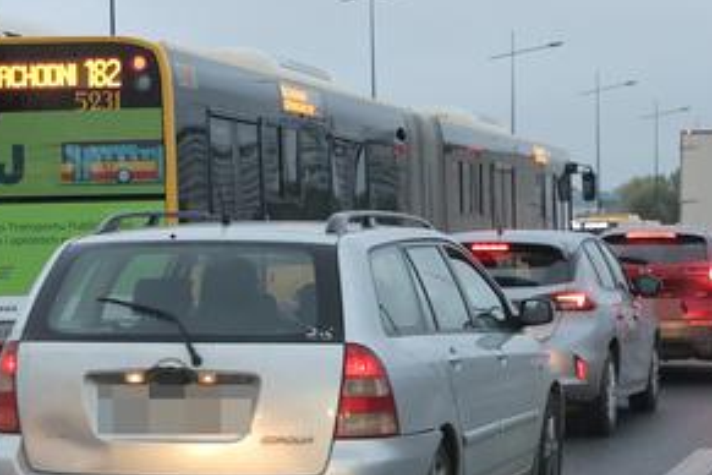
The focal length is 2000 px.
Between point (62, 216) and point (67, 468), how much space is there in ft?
22.6

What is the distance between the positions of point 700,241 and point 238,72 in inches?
236

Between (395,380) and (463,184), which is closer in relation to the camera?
(395,380)

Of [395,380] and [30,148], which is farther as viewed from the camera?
[30,148]

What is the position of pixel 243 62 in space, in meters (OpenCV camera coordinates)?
(-0.92, -1.44, 16.45)

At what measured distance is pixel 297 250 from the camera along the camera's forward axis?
299 inches

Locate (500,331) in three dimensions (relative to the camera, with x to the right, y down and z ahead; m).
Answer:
(0.67, 0.44, 9.24)

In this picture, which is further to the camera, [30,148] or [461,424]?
[30,148]

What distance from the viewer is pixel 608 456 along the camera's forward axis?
12.6 metres

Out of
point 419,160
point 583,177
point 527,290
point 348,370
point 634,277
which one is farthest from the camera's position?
point 583,177

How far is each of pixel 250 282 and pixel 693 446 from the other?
20.5 feet

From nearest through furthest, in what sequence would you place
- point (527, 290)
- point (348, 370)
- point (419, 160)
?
point (348, 370)
point (527, 290)
point (419, 160)

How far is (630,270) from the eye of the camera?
19.4 meters

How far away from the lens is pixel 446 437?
7.91 meters

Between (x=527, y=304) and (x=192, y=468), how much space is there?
129 inches

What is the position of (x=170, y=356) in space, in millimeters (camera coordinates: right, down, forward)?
(-671, 428, 7218)

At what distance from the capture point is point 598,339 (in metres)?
13.8

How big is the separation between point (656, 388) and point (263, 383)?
953 cm

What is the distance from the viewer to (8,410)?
740 centimetres

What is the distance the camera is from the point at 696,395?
58.5 ft

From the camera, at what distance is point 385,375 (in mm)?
7230

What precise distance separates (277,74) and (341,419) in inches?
400

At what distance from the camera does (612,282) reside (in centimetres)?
1481
